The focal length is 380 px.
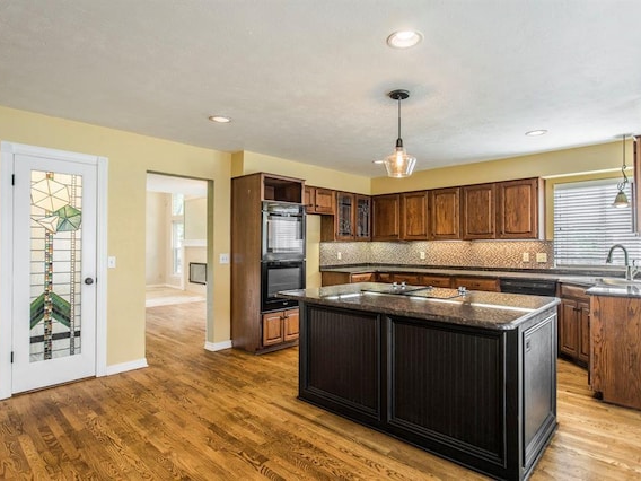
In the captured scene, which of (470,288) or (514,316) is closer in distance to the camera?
(514,316)

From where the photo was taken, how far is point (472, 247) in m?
5.75

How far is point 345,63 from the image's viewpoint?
2517mm

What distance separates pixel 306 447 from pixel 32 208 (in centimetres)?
319

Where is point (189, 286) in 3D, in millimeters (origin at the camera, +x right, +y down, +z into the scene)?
(-3541, 1237, 10552)

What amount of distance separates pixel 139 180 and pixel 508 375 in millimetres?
3953

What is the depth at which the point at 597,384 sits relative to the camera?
3140mm

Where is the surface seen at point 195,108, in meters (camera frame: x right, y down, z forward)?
(-1.08, -1.14, 3.40)

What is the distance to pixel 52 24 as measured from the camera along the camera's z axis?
2126 mm

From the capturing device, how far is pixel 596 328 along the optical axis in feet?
10.3

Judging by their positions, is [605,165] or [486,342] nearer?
[486,342]

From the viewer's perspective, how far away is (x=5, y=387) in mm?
3409

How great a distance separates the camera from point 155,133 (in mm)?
4178

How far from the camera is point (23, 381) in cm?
353

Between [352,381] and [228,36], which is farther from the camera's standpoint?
[352,381]

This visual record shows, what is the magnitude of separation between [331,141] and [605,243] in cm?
358

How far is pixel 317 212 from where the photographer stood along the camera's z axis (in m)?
5.76

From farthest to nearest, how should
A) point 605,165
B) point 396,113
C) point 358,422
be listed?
1. point 605,165
2. point 396,113
3. point 358,422

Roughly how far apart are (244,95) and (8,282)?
261 cm

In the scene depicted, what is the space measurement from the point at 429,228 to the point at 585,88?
324 cm

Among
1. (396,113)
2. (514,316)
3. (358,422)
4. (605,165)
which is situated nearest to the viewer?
(514,316)

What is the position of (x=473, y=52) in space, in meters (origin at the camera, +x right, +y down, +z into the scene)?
(0.94, -1.16, 2.33)

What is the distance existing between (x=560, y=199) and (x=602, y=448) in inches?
136
